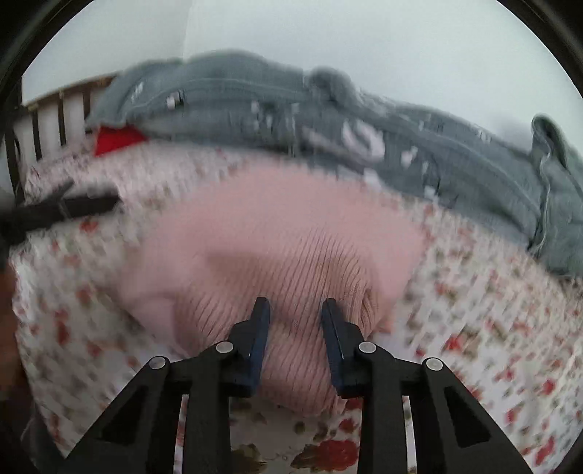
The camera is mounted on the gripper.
Between the pink sweater at [277, 248] and the spot at pixel [449, 119], which is at greater depth?
spot at pixel [449, 119]
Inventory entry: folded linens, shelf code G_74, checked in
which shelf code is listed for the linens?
G_74
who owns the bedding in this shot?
can't tell from the photo
Tell me how far into the scene the spot at pixel [416, 366] sits, measured from the camera. (Unit: metres) Just the number.
0.066
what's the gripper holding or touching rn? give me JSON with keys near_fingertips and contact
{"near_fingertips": "pink cloth", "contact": "unclear"}
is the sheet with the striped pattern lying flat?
The sheet has a floral print, not stripes.
How far apart, point to point, are the pink sweater at [277, 248] and the spot at pixel [124, 256] in metres? Just the number.
0.164
